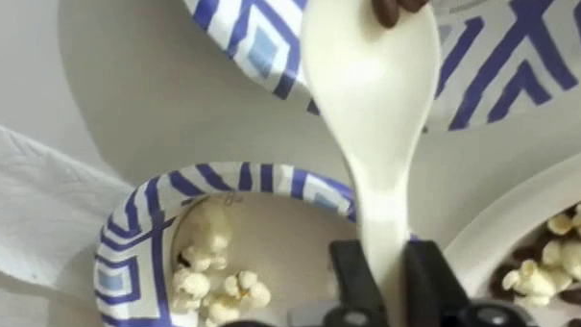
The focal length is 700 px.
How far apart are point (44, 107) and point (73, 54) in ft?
0.100

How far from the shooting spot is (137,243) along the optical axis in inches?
11.53

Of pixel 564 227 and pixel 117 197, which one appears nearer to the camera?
pixel 564 227

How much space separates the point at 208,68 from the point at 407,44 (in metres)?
0.107

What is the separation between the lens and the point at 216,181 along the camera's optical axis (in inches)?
9.95

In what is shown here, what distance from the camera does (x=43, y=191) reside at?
31.8 cm

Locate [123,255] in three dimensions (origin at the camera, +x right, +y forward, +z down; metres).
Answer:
(-0.070, 0.292, 0.039)

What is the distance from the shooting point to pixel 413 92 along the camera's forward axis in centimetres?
17.9

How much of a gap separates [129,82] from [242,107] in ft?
0.153

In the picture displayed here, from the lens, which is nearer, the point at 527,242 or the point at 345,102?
the point at 345,102

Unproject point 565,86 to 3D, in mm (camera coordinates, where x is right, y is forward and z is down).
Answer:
(78, 206, -22)

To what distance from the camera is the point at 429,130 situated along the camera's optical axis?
21.6 centimetres

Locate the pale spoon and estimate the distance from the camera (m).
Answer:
(368, 80), 0.179 m

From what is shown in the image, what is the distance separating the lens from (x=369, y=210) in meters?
0.170

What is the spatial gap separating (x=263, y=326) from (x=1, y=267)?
0.270 meters

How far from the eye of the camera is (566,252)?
0.886 feet

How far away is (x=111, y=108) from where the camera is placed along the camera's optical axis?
0.288 meters

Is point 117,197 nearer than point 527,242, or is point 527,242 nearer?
point 527,242
